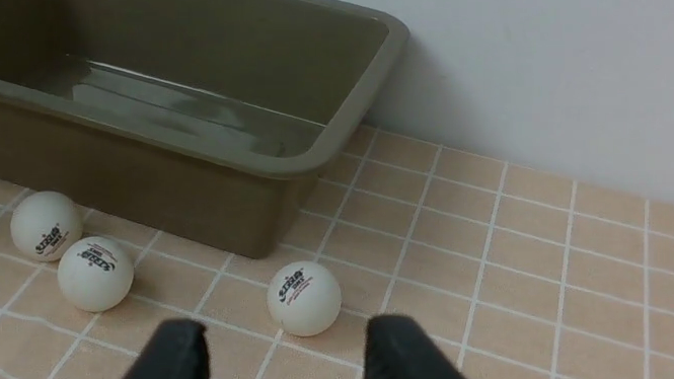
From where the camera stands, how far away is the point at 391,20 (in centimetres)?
63.7

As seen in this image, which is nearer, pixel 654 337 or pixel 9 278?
pixel 9 278

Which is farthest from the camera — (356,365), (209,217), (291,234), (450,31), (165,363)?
(450,31)

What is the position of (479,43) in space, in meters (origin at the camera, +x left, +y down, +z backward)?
(-0.099, -0.102, -0.647)

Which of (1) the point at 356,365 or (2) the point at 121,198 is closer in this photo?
(1) the point at 356,365

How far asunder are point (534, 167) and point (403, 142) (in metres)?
0.095

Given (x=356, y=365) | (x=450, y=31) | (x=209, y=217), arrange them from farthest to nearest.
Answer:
(x=450, y=31) > (x=209, y=217) > (x=356, y=365)

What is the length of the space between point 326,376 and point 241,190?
0.109 m

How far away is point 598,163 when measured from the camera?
2.200 ft

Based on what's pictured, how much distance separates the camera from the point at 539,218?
0.630 meters

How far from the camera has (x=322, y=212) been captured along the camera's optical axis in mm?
601

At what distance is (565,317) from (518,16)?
8.12 inches

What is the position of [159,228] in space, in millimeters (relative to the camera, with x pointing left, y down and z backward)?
(109, 24, -558)

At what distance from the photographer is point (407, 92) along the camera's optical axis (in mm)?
685

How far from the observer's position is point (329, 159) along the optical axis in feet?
1.605

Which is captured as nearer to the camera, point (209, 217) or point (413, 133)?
point (209, 217)

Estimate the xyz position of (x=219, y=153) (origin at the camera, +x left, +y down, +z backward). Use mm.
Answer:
(62, -19, -481)

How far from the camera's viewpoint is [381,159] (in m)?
0.665

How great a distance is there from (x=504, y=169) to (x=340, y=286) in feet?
0.621

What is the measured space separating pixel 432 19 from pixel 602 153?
0.152 m

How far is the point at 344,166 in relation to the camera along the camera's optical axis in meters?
0.650

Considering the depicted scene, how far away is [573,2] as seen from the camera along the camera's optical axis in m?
0.612

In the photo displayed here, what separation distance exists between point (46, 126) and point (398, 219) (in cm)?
23.2
